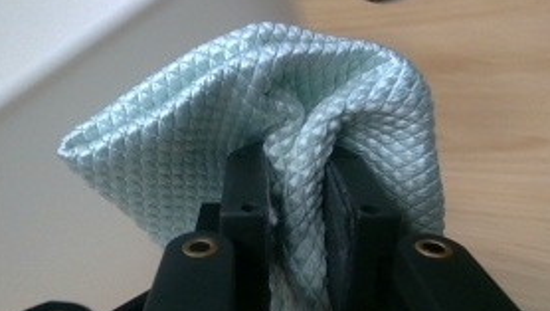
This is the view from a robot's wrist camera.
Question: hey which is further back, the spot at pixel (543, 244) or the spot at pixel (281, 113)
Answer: the spot at pixel (543, 244)

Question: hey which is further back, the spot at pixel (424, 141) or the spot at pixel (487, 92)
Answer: the spot at pixel (487, 92)

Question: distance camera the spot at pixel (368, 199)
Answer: roughly 8 cm

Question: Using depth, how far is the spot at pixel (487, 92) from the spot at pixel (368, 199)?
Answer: roughly 20 cm

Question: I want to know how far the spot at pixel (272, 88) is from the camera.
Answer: roughly 9 cm

